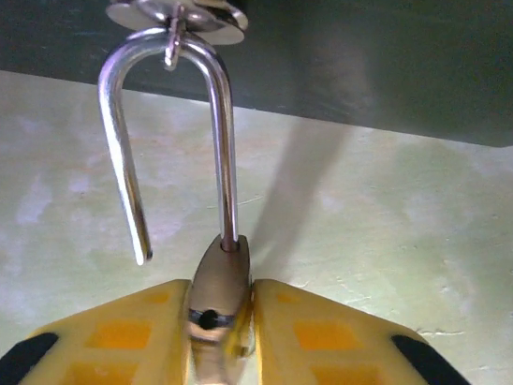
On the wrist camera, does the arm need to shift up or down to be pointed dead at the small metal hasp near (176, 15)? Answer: up
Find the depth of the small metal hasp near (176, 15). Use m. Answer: 0.06
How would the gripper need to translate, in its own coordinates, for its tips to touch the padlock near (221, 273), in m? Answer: 0.00 to the left, 0.01 up, 0.01 back
